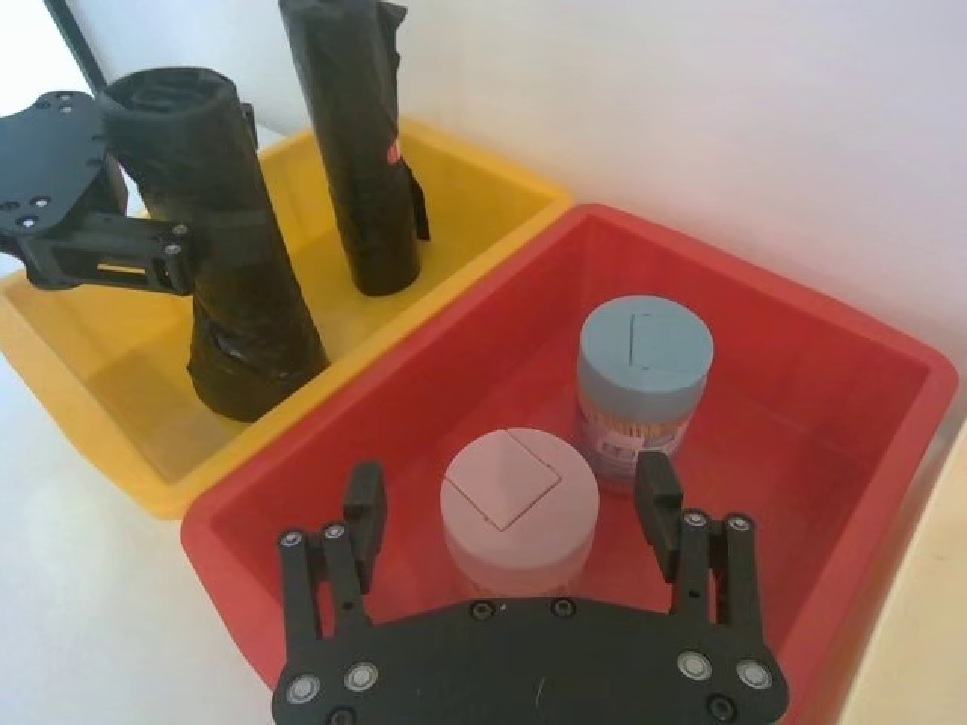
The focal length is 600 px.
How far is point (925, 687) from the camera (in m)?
0.216
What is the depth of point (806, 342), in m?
0.252
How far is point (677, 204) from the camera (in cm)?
30.8
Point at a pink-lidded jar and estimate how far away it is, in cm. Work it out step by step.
Pixel: (517, 506)
Endpoints: (441, 511), (599, 511)
Apparent size = 599 - 441 = 158 px
Real size ≈ 4.7 cm
Depth = focal length * real size / apparent size = 600 * 4.7 / 158 = 17.8 cm
